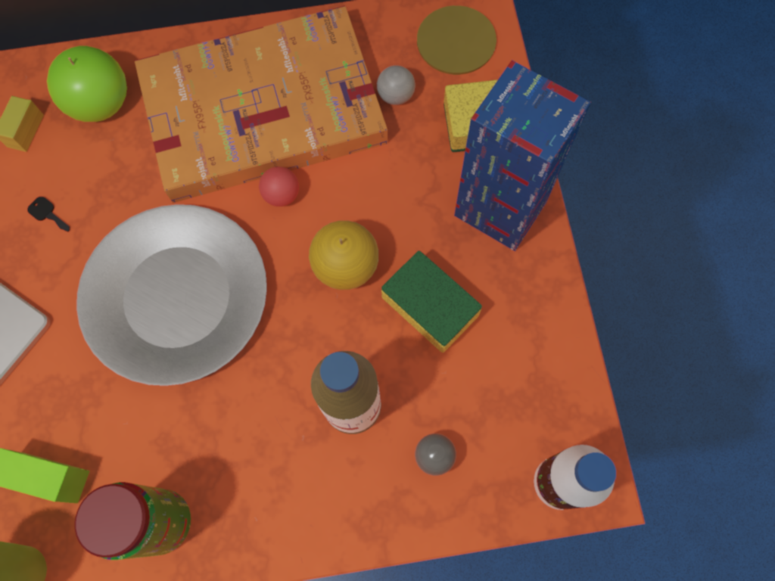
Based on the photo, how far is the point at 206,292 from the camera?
784 millimetres

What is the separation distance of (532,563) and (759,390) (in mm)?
611

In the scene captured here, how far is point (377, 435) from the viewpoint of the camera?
2.425 ft

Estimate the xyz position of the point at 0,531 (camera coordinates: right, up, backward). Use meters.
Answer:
(-0.373, -0.232, -0.717)

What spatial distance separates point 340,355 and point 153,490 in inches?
8.33

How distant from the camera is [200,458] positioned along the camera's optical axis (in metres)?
0.735

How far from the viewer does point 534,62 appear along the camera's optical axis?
72.62 inches

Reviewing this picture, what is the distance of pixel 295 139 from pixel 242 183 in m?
0.078

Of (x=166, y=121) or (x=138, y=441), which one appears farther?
(x=166, y=121)

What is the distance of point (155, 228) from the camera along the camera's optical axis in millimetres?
797

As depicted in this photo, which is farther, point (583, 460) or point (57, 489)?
point (57, 489)

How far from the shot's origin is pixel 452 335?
73.4cm

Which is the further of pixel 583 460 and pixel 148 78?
pixel 148 78

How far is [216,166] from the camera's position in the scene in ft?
2.618

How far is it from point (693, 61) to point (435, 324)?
1439 mm

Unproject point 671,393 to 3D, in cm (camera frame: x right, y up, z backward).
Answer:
(60.6, -21.9, -158.8)

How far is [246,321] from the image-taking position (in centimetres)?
76.1
